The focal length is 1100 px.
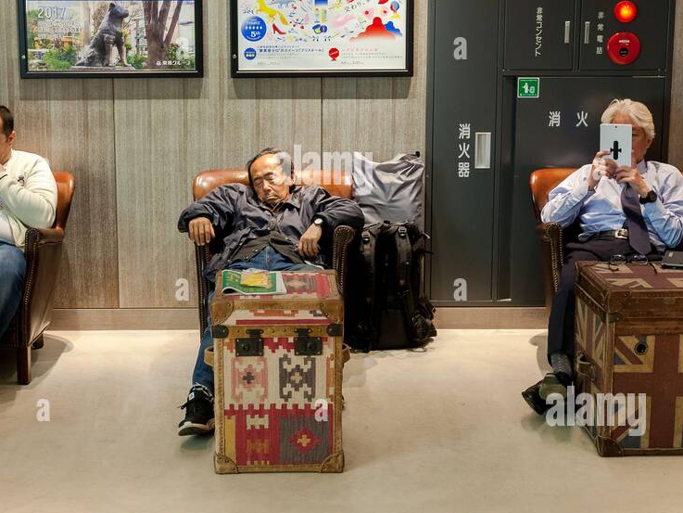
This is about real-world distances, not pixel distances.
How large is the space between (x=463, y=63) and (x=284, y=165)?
3.50 feet

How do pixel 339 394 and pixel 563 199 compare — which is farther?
pixel 563 199

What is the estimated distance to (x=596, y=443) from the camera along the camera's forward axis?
4.00 m

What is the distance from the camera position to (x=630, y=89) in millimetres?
5247

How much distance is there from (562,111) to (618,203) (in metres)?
0.69

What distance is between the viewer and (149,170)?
5.29 meters

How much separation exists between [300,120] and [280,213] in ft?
2.37

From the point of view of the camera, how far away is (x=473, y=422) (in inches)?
168

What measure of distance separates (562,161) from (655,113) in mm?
502

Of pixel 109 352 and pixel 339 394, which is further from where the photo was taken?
pixel 109 352

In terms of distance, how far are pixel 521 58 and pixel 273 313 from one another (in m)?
2.17

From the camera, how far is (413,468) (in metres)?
3.84

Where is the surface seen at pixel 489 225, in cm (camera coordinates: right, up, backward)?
(72, 15, -537)

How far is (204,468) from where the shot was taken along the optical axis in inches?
150

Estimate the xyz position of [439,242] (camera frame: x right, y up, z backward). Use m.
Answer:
(0.48, 0.07, -5.39)

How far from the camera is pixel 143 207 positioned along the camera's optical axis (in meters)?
5.32

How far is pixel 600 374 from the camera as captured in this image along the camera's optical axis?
3.95 m

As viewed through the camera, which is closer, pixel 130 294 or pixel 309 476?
pixel 309 476

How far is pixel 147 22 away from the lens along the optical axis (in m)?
5.13

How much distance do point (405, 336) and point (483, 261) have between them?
0.59 meters

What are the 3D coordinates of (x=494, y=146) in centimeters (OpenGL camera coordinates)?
(74, 53, -530)
